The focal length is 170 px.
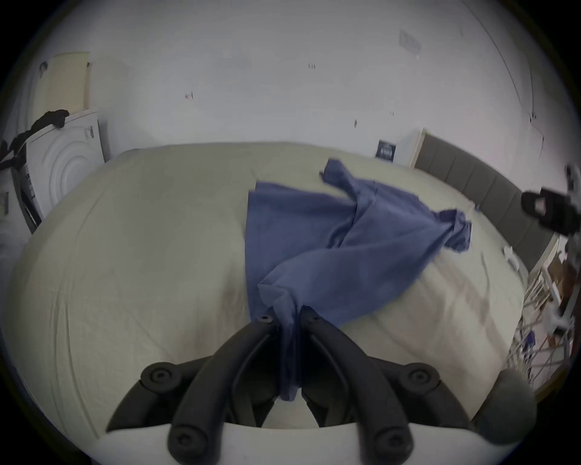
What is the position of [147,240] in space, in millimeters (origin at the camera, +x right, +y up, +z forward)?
(-214, -11, 200)

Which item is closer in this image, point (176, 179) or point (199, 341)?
point (199, 341)

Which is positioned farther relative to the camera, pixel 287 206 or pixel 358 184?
pixel 358 184

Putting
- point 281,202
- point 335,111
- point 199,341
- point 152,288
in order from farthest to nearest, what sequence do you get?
point 335,111, point 281,202, point 152,288, point 199,341

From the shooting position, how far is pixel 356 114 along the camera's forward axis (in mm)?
839

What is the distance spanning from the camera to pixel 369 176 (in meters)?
0.55

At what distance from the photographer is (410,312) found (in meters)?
0.17

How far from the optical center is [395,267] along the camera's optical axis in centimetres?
19.6

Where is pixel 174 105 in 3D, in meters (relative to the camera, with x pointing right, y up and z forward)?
(-0.623, 0.681, 0.609)

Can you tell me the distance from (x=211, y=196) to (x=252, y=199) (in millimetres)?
100

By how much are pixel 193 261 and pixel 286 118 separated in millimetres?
904

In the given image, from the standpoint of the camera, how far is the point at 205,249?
0.682 feet

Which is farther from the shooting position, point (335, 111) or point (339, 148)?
point (339, 148)

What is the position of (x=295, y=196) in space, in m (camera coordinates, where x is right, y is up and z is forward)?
(0.008, 0.061, 0.282)

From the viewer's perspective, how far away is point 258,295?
172 millimetres

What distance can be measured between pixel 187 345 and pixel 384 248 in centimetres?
24.7

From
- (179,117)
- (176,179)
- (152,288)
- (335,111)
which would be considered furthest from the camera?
(335,111)

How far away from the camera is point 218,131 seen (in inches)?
30.35

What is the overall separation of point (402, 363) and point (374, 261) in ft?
0.41

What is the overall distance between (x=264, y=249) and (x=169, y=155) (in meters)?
0.61

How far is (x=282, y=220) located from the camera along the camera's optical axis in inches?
10.40

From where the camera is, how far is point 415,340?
144 millimetres

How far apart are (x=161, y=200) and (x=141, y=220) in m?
0.06
